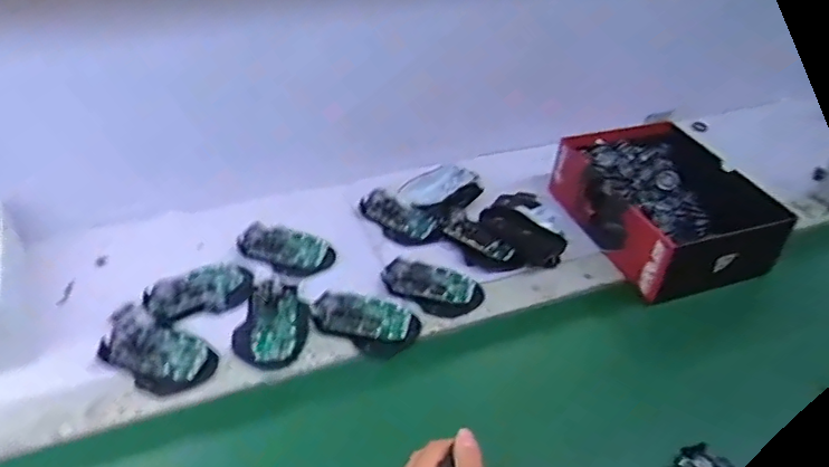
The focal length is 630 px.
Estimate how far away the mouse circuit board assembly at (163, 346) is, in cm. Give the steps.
Endpoints: (110, 318), (213, 373)
Real size ≈ 11.7 cm
Size in pixels = √((213 - 110)² + (373 - 318)²) = 117 px
Depth = focal length × real size / size in pixels = 630 × 11.7 / 117 = 63.0 cm
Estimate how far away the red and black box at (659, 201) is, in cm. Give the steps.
Endpoints: (564, 136), (756, 277)
Real size ≈ 30.8 cm
Size in pixels = √((756 - 564)² + (277 - 136)²) = 238 px
Depth = focal length × real size / size in pixels = 630 × 30.8 / 238 = 81.5 cm
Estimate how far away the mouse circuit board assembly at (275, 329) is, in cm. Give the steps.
Endpoints: (294, 285), (256, 367)
Real size ≈ 9.5 cm
Size in pixels = √((294 - 256)² + (367 - 285)²) = 90 px
Depth = focal length × real size / size in pixels = 630 × 9.5 / 90 = 66.5 cm
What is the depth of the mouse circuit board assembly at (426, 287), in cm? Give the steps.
Endpoints: (380, 273), (482, 302)
Real size ≈ 12.1 cm
Size in pixels = √((482 - 380)² + (302 - 273)²) = 106 px
Depth = focal length × real size / size in pixels = 630 × 12.1 / 106 = 71.9 cm
